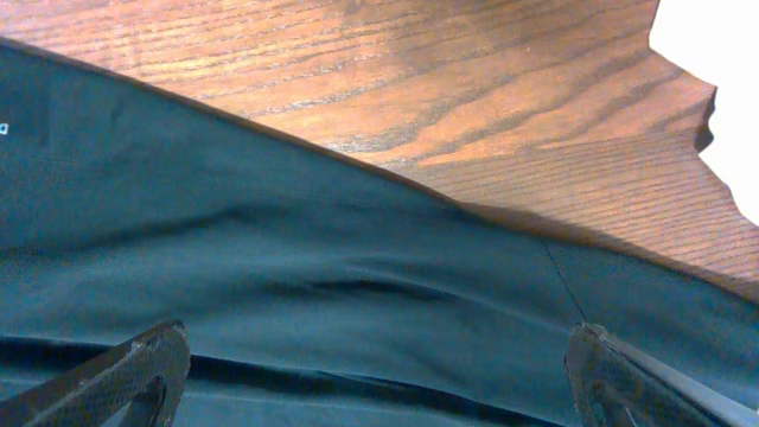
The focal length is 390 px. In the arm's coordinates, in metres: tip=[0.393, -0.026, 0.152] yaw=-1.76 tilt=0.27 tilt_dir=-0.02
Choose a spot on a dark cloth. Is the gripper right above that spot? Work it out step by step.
Dark cloth: pixel (377, 312)
Spot straight below the gripper: (388, 225)
Offset right in the image ≈ -0.008 m
Offset up in the image ≈ -0.062 m
Image right, in the arm's axes = (cos(yaw), sin(yaw)) = (cos(-1.76), sin(-1.76)) = (-0.188, -0.982)
Image up, in the arm's axes = (-sin(yaw), cos(yaw)) = (0.982, -0.188)
Move = offset right · image right + offset up · image up = -0.008 · (-0.188, -0.982) + (-0.062) · (0.982, -0.188) = (-0.059, 0.020) m
Goal = tip + move = (0.393, -0.026) + (-0.059, 0.020) = (0.334, -0.006) m
Length of the move = √((-0.059)² + 0.020²) = 0.062 m
Lined up (within 0.02 m)? 0.062 ≥ 0.02, so no
